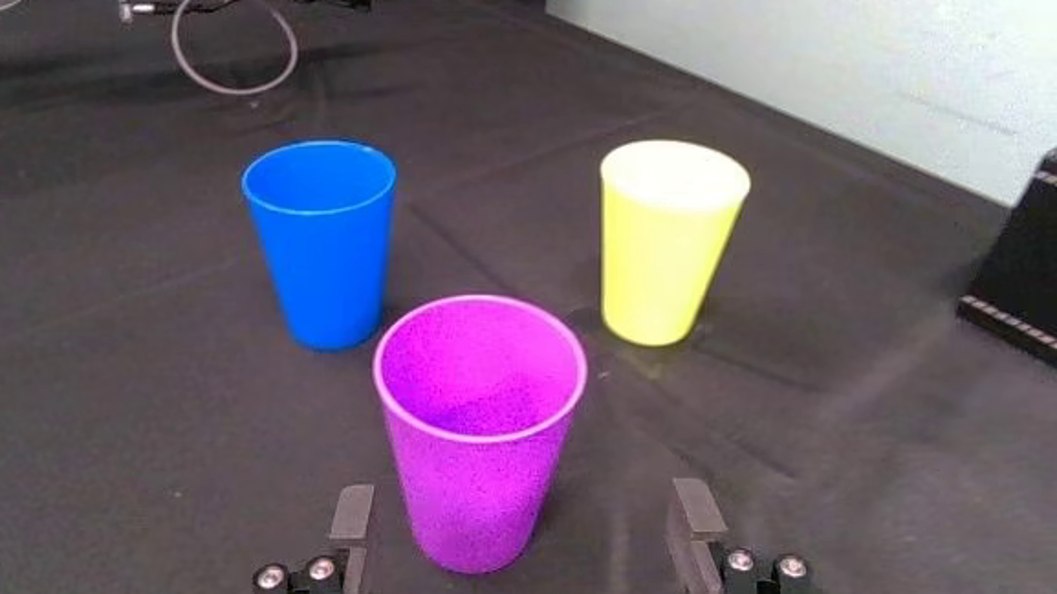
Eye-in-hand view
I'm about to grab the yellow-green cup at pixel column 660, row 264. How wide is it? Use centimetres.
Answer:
5.3 cm.
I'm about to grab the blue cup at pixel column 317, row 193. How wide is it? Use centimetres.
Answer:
5.2 cm.
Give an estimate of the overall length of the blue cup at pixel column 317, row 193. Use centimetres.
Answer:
9.5 cm.
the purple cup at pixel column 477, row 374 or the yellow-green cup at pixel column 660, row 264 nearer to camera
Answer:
The purple cup.
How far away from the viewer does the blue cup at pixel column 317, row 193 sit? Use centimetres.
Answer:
34.0 cm.
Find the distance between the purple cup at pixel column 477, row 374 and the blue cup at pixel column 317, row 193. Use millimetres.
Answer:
137 mm.
